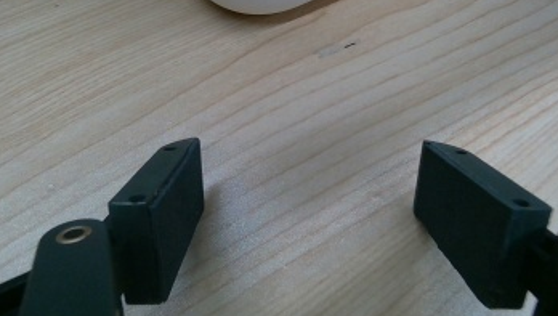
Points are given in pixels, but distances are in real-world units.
(1) Let me check the distance from point (331, 204) to point (88, 26). Reply in plain English.
Solution: Somewhere around 12.2 centimetres.
(2) So how far away from us is point (88, 26) in this picture? Reply in plain English.
Solution: Close to 14.1 centimetres.
(3) So how far away from us is point (376, 281) in this picture? Reply in plain English.
Solution: Roughly 9.8 centimetres.
(4) camera to point (97, 45) distance pls
Reply in plain English.
Solution: Estimated at 13.6 centimetres.
(5) Point (331, 204): less than 20 centimetres from camera?
Solution: Yep
